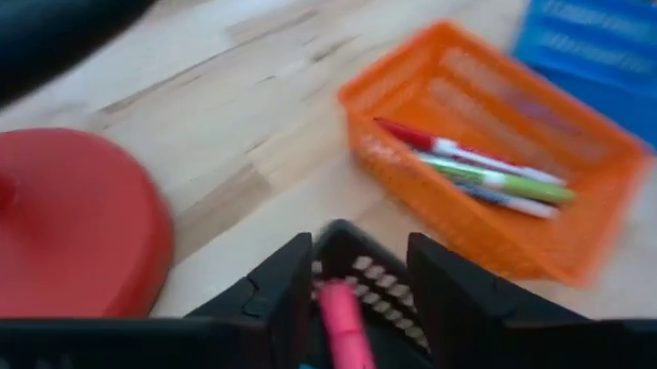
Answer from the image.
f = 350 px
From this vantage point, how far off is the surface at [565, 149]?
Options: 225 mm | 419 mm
225 mm
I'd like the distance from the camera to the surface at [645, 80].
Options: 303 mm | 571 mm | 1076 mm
303 mm
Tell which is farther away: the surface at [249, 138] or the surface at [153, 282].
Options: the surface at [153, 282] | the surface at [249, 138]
the surface at [249, 138]
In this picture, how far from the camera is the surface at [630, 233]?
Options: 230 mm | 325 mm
230 mm
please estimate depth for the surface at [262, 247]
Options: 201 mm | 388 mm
201 mm
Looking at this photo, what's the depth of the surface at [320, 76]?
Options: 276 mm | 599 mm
276 mm
